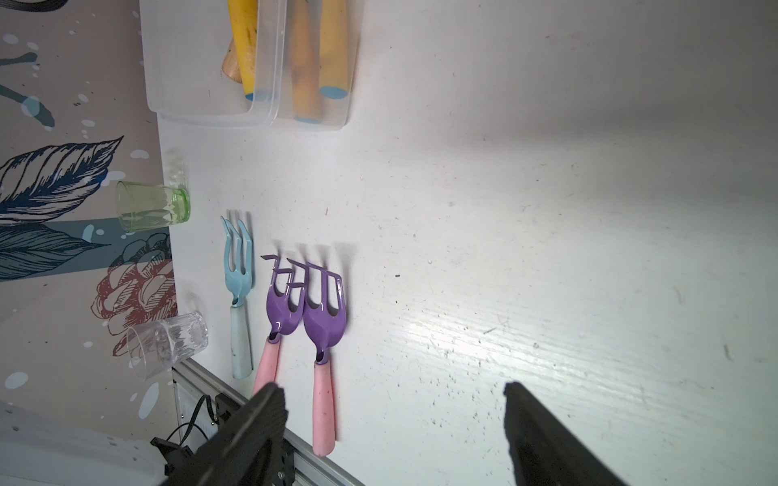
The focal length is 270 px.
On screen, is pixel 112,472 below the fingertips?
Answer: yes
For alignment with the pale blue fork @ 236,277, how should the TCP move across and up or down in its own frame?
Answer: left: 8.7 in, then down: 5.1 in
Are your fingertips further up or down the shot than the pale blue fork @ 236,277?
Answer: down
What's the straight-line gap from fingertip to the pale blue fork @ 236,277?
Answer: about 14.5 in
